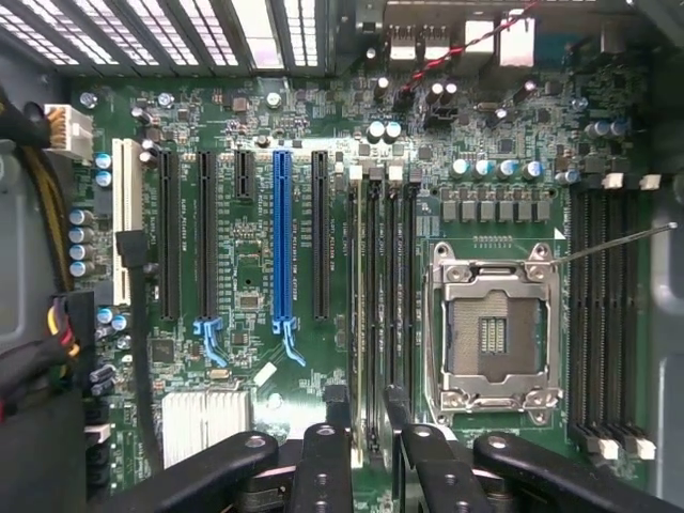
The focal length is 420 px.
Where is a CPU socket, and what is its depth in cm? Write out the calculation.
Pixel: (493, 352)
Endpoints: (492, 260), (492, 412)
Size in the image = 412 - 260 = 152 px
Physical size ≈ 8.4 cm
Distance from the camera = focal length · physical size / size in the image = 420 · 8.4 / 152 = 23.2 cm
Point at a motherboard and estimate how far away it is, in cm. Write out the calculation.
Pixel: (359, 230)
Endpoints: (97, 302), (646, 274)
Size in the image = √((646 - 97)² + (302 - 274)²) = 550 px
Physical size ≈ 30.8 cm
Distance from the camera = focal length · physical size / size in the image = 420 · 30.8 / 550 = 23.5 cm
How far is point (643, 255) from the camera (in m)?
0.24
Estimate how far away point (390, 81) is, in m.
0.23
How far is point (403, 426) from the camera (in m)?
0.11
